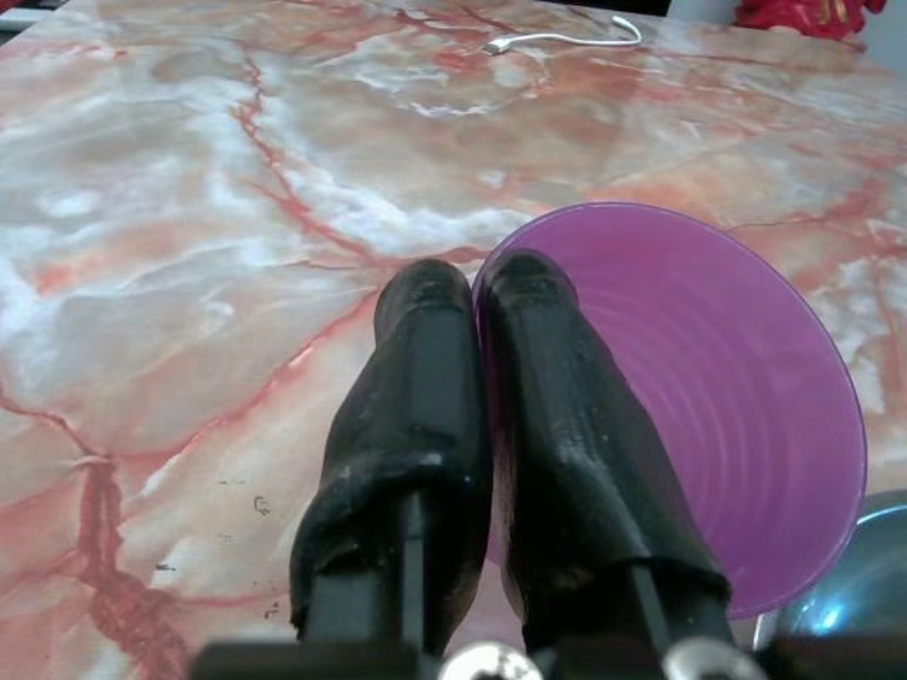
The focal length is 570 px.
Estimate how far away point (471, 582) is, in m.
0.080
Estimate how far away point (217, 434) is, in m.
0.205
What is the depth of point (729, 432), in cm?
13.7
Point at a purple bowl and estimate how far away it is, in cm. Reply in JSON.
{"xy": [709, 384], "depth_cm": 14.1}
